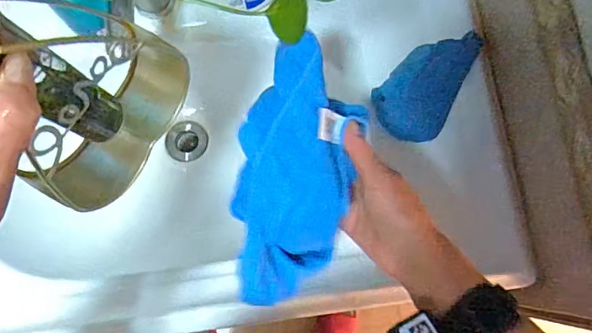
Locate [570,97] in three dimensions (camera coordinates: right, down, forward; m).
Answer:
(0.256, -0.065, 0.444)

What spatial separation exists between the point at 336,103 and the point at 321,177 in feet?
0.29

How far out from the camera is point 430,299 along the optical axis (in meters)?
0.37

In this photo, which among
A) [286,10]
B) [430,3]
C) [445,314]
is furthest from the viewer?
[430,3]

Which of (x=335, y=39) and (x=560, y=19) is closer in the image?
(x=560, y=19)

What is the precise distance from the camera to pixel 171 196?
713 mm

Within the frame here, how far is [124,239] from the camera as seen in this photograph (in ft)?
2.23

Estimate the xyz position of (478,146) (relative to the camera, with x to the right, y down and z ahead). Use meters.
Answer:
(0.220, -0.024, 0.572)

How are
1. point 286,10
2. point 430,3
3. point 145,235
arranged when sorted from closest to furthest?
point 286,10, point 430,3, point 145,235

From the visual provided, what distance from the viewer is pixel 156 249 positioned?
68.8 centimetres

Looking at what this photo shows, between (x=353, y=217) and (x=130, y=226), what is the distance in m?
0.39

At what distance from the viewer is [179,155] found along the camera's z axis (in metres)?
0.72

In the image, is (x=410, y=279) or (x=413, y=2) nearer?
(x=410, y=279)

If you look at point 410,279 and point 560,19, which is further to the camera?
point 560,19

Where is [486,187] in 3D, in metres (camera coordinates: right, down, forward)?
(0.226, 0.025, 0.564)

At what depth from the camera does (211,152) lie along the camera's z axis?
0.73 meters

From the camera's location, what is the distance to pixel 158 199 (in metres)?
0.71

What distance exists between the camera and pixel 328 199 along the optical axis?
0.40 metres

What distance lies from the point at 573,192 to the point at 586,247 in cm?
5.2

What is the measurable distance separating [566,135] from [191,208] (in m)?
0.50

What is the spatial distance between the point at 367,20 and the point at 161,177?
1.218 ft

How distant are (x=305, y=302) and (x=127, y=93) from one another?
293 mm

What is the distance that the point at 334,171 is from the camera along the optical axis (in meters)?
0.40
